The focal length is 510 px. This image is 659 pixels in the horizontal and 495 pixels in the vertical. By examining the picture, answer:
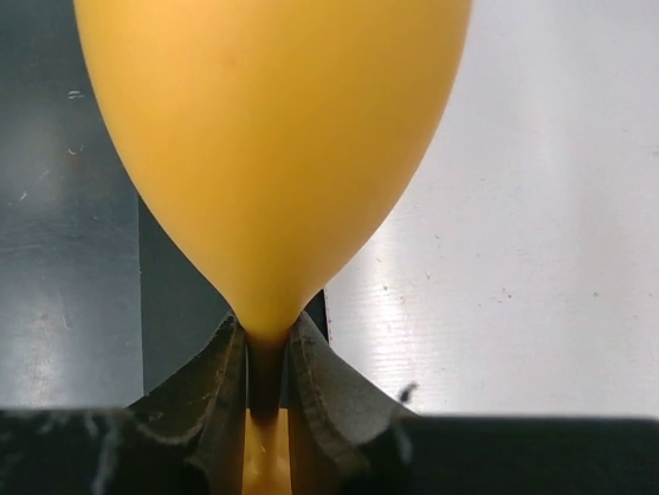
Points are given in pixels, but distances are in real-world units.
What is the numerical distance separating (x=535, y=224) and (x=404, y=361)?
0.415 ft

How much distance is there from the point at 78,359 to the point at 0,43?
27.1cm

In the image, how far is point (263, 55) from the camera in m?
0.076

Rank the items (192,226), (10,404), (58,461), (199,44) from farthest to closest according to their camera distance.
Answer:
(10,404)
(192,226)
(199,44)
(58,461)

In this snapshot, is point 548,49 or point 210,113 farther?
point 548,49

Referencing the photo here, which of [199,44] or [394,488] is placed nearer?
[394,488]

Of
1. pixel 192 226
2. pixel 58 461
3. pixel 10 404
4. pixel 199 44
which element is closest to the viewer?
pixel 58 461

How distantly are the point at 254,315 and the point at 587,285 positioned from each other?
0.297m

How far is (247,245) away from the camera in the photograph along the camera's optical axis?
0.316ft

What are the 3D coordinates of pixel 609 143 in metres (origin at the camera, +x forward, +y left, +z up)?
(0.364, -0.186, 0.069)

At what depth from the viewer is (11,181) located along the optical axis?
0.374 metres

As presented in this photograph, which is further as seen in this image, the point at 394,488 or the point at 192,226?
the point at 192,226

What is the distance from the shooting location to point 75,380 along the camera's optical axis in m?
0.346

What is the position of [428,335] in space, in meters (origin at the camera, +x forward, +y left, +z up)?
(0.345, -0.064, -0.058)

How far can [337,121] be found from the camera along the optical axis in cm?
8.4

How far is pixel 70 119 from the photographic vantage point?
382mm

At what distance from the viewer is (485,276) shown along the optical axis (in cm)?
35.1

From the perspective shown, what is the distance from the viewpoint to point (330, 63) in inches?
3.12

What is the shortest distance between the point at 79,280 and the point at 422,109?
1.101ft

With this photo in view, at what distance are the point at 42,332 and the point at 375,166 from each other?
0.349m

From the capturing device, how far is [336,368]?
99 millimetres

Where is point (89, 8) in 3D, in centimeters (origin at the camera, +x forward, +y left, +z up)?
(8.4, 4.1, 4.1)

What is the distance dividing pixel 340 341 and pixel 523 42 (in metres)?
0.247
